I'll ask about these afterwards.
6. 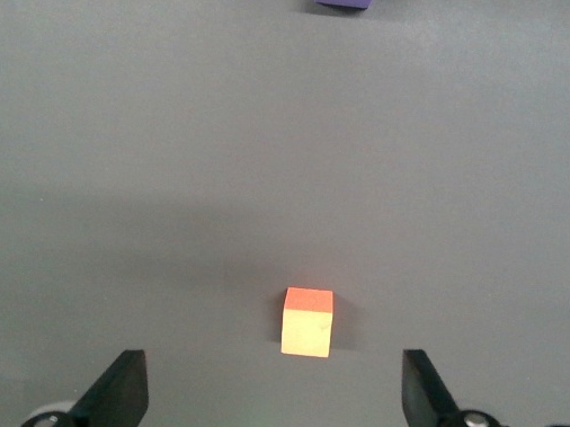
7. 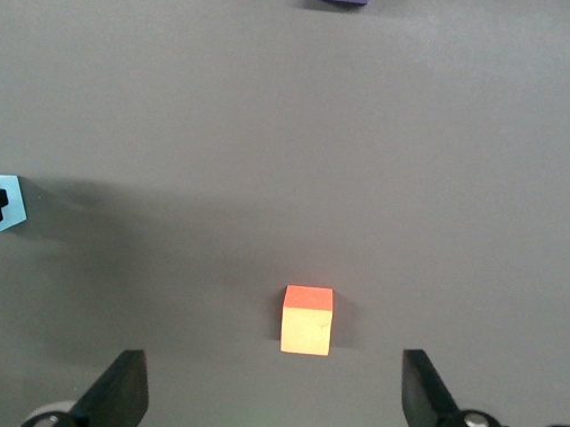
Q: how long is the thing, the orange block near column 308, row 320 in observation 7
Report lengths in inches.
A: 3.3
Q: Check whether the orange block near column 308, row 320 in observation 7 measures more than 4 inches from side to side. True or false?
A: false
